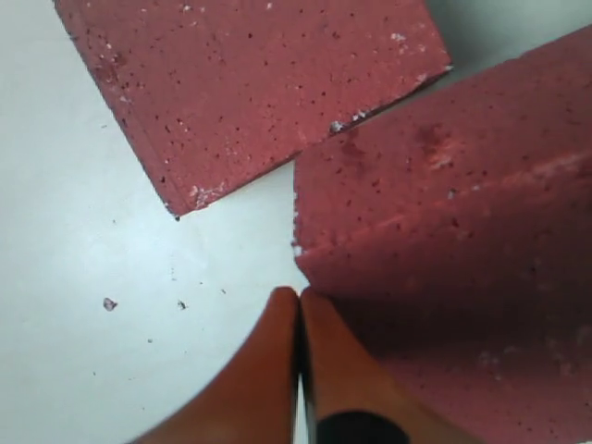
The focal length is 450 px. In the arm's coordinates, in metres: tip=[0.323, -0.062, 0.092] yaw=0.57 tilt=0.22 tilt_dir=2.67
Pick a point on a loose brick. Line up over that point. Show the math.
Loose brick: pixel (444, 277)
Where the gripper would land: (320, 230)
Offset right in the picture ≈ 0.034 m
Offset up in the picture ≈ 0.018 m (measured in the arm's xy plane; from this camera angle, the point appears below the landing spot)
Picture right, in the arm's axes = (cos(yaw), sin(yaw)) = (cos(0.57), sin(0.57)) = (0.842, 0.540)
Picture up, in the arm's axes = (-sin(yaw), cos(yaw)) = (-0.540, 0.842)
Move = offset right × picture right + offset up × picture up = 0.034 × (0.842, 0.540) + 0.018 × (-0.540, 0.842) = (0.019, 0.034) m
Goal = tip + move = (0.323, -0.062) + (0.019, 0.034) = (0.342, -0.028) m
Distance to move = √(0.019² + 0.034²) = 0.039 m
Lined up already (within 0.02 m)? 0.039 ≥ 0.02, so no
